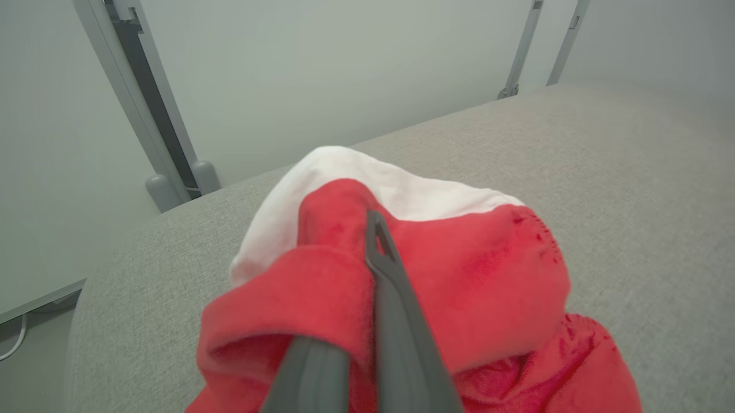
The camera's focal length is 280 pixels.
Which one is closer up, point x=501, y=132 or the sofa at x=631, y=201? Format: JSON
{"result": "sofa at x=631, y=201"}

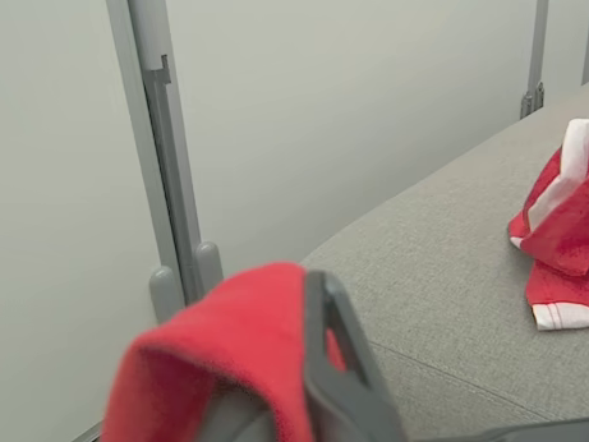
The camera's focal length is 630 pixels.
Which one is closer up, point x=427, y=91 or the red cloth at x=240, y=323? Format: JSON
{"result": "red cloth at x=240, y=323"}

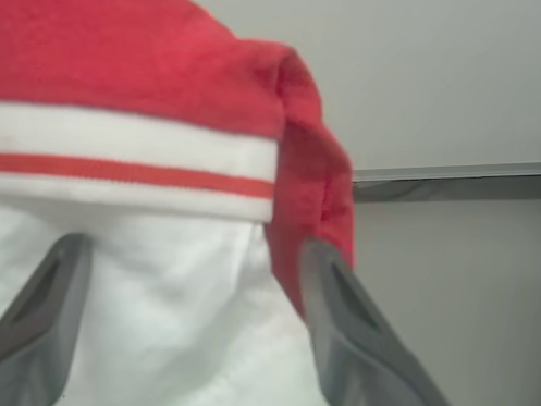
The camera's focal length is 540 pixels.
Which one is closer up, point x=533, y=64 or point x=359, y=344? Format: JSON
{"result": "point x=359, y=344"}

